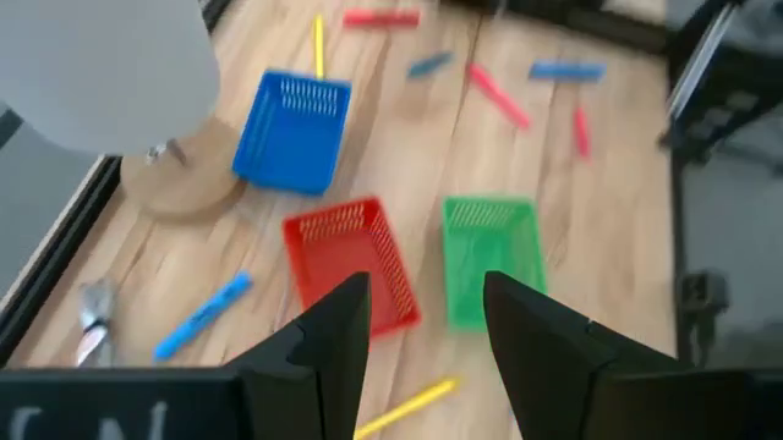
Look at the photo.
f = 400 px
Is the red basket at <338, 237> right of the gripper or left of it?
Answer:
Left, I think.
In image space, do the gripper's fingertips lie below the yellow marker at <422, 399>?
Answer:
No.
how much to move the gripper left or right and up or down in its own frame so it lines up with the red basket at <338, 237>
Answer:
The alignment correction needed for the red basket at <338, 237> in the gripper frame is 8 centimeters to the left and 13 centimeters down.
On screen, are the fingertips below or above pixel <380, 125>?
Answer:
In the picture, the fingertips are below pixel <380, 125>.
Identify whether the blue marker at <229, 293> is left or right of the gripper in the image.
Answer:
Easy: left.
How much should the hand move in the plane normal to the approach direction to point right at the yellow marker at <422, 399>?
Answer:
Move the gripper 2 centimeters to the right and 27 centimeters down.
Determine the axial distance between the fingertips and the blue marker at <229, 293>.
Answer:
29 centimeters more.
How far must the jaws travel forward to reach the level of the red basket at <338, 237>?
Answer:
Something like 36 centimeters.
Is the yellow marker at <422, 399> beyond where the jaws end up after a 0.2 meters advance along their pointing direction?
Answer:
yes
